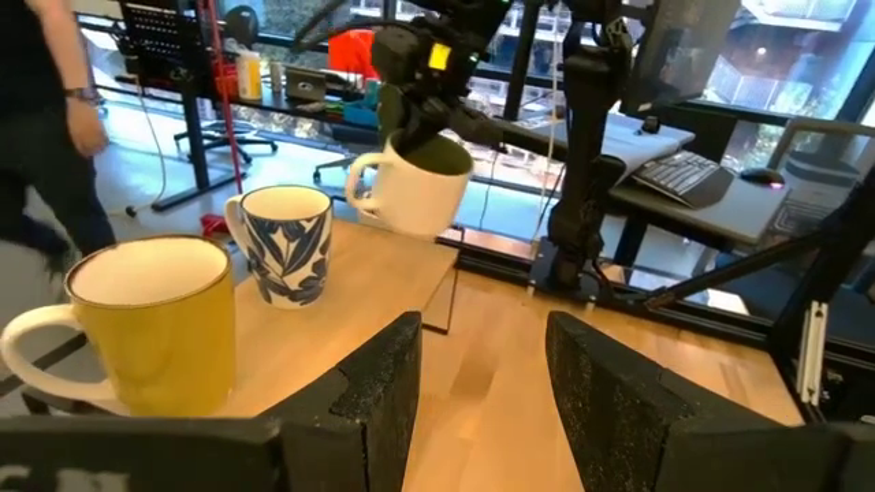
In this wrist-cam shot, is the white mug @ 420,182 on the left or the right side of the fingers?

left

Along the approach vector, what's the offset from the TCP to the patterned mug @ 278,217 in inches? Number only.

13.2

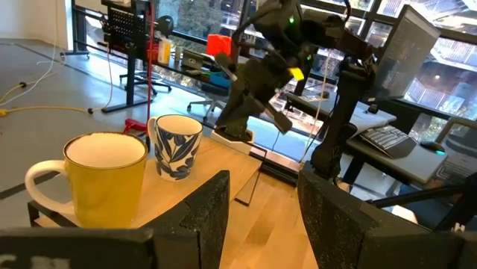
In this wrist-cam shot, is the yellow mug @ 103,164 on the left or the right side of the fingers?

left

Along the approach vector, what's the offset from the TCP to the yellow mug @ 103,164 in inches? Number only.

6.8

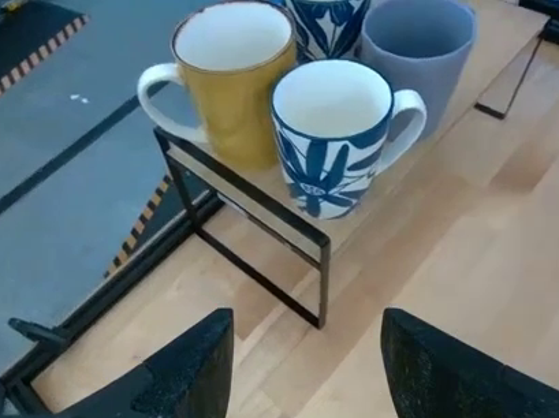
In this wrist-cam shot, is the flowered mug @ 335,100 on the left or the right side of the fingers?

right

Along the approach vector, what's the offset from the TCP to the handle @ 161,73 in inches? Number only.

10.7

